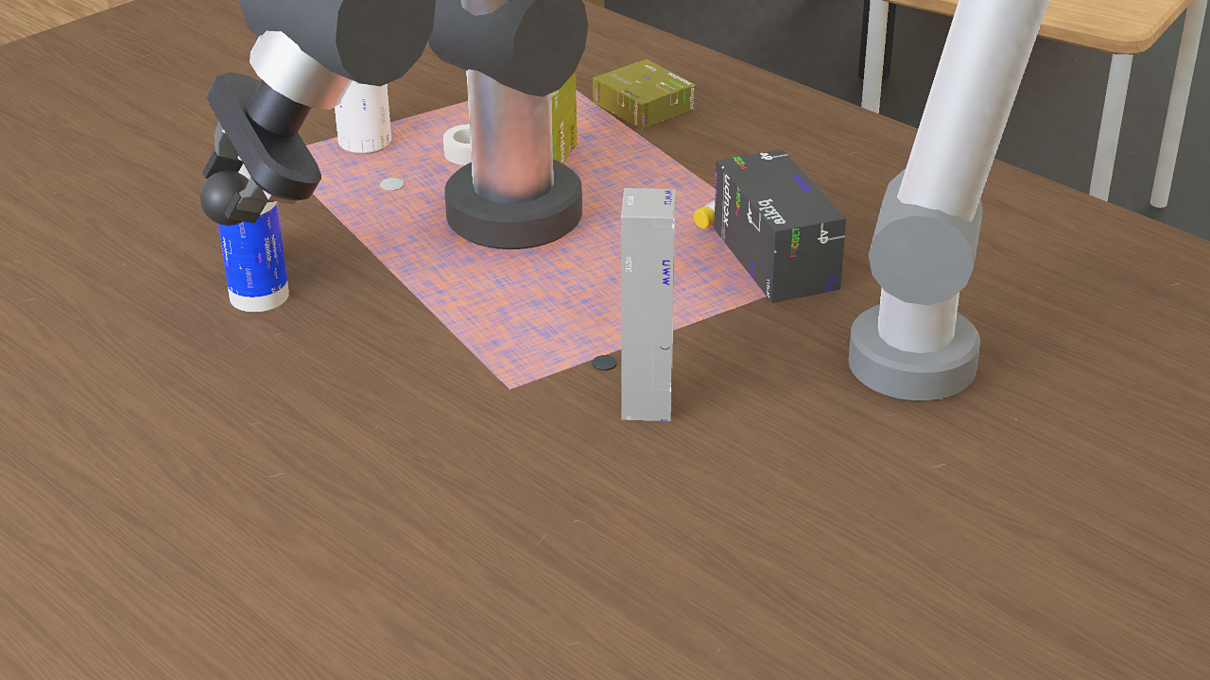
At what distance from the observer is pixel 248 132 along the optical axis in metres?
1.300

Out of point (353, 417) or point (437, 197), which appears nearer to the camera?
point (353, 417)

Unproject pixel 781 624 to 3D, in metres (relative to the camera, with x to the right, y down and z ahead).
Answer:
(0.119, 0.192, 1.181)

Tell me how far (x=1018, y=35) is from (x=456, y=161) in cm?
66.3

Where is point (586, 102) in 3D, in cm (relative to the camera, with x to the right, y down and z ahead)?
(-1.9, -25.0, 183.5)

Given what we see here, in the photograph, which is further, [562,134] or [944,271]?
[562,134]

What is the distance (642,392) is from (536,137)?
31.5cm

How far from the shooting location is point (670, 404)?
53.59 inches

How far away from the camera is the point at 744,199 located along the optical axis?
152.6 centimetres

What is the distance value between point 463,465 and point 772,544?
246 millimetres

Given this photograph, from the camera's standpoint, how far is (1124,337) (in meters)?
1.464

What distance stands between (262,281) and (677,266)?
14.34 inches

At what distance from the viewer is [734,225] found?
1.560m

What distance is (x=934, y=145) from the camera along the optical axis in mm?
1288

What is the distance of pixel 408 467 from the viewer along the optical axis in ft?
4.348

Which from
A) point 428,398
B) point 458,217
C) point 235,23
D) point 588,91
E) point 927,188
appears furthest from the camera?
point 235,23

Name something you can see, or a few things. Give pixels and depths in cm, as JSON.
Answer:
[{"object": "box", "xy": [644, 93], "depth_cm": 178.4}, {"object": "ball", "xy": [221, 195], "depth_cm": 133.6}]

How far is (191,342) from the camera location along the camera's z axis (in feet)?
4.817
